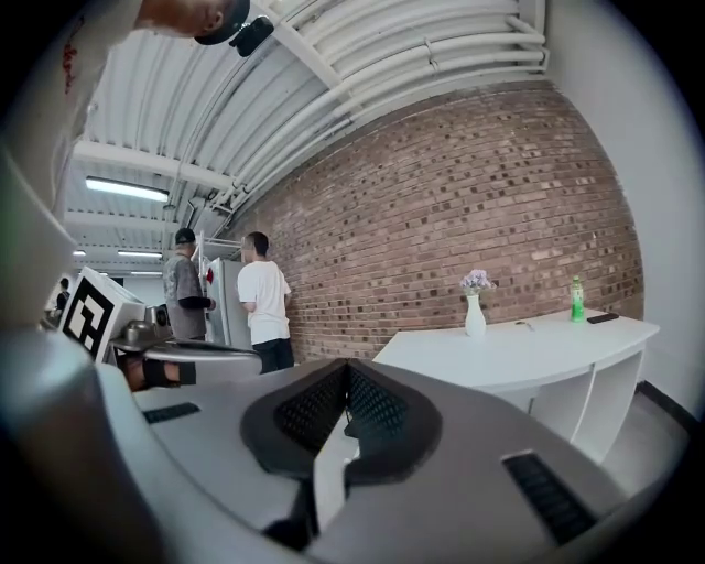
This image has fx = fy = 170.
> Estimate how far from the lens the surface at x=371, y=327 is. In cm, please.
It's about 118.0 centimeters away.
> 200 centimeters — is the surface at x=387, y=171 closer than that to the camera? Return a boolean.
true
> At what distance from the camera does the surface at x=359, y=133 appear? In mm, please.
1231 millimeters or so.
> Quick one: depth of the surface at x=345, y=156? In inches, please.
51.4 inches, roughly.
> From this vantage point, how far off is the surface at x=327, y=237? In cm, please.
The depth is 138.9 centimeters.
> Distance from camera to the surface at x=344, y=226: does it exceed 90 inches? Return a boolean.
false
